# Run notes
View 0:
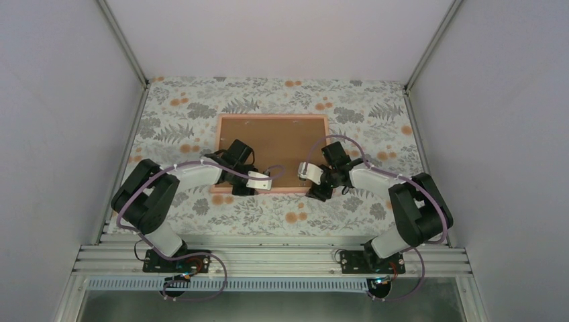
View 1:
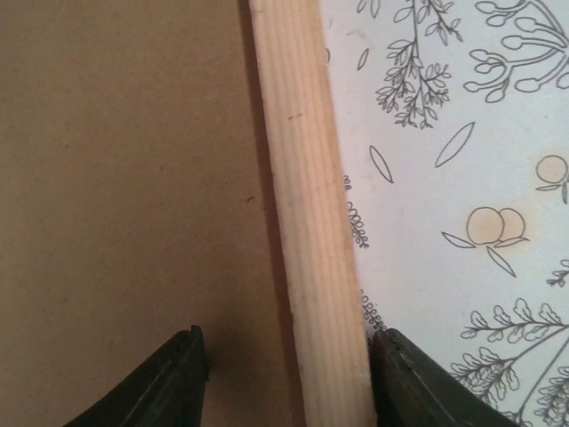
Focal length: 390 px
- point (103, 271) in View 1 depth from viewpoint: 11 centimetres
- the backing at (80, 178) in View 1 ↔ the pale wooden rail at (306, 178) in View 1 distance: 7 centimetres
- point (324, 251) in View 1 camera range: 8 centimetres
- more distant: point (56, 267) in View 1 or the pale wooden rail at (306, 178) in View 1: Point (56, 267) in View 1
